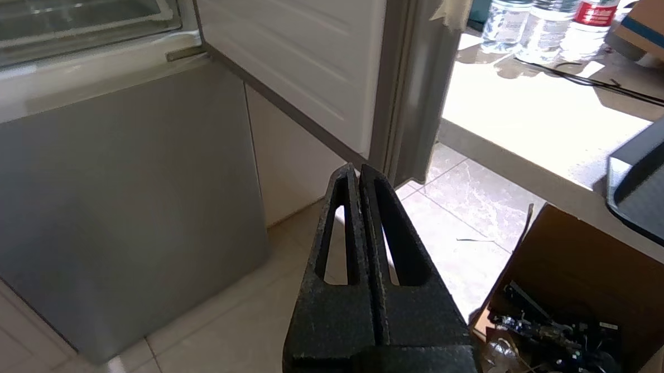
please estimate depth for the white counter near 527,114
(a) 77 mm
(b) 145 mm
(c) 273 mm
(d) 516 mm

d

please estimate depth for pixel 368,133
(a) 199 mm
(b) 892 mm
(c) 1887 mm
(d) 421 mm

d

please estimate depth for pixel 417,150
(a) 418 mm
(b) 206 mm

a

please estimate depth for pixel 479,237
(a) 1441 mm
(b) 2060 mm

a

